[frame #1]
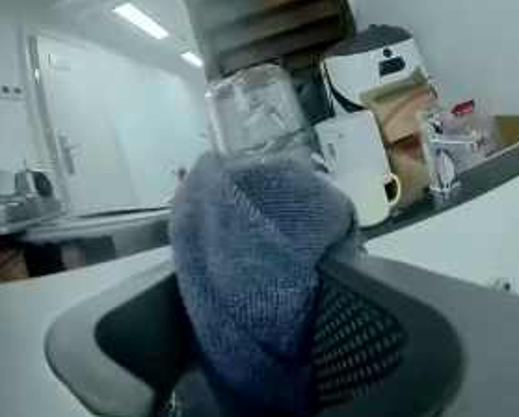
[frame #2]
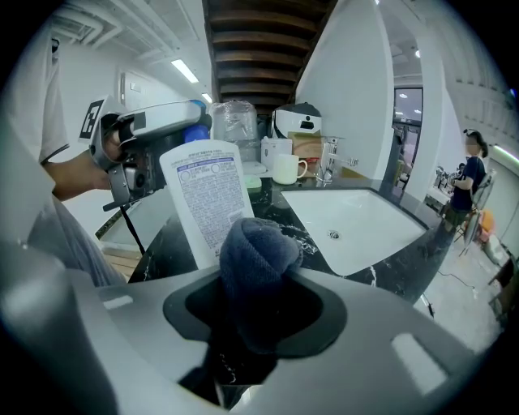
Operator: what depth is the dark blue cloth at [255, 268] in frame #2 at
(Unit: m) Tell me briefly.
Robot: Roughly 0.07 m from the viewpoint.
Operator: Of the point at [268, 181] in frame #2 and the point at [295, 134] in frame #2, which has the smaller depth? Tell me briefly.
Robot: Should be the point at [268, 181] in frame #2.
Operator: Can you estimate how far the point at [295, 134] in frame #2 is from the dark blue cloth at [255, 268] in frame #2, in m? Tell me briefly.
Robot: Best guess: 1.19 m.
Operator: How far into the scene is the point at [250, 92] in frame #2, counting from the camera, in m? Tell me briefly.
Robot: Estimated at 1.60 m.
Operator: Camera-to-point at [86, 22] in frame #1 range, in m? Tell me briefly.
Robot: About 2.24 m from the camera.
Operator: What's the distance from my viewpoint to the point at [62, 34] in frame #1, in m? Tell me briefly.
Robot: Close to 1.90 m.
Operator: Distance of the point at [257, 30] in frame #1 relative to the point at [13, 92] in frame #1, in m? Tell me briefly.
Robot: Around 1.96 m, point to point.
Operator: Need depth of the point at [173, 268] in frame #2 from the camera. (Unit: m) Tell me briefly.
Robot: Approximately 0.14 m.
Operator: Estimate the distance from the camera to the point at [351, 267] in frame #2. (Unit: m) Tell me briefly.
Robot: The point at [351, 267] in frame #2 sits about 0.15 m away.
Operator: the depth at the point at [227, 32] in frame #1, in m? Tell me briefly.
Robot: The depth is 2.01 m.
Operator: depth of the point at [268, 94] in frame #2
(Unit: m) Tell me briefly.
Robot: About 1.65 m.
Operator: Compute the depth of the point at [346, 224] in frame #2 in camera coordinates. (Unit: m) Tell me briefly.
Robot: Approximately 0.24 m.
